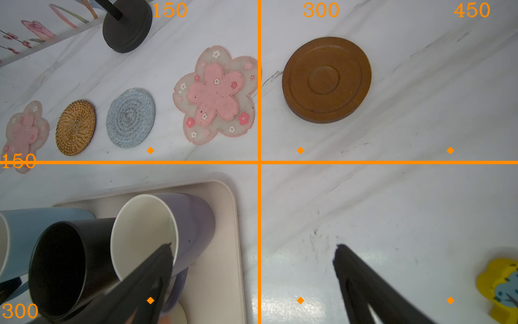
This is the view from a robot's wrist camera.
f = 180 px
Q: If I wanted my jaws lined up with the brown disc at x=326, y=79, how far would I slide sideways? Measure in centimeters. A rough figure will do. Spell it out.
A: ten centimetres to the right
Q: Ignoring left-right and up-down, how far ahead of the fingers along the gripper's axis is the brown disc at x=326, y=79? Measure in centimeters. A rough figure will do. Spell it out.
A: nineteen centimetres
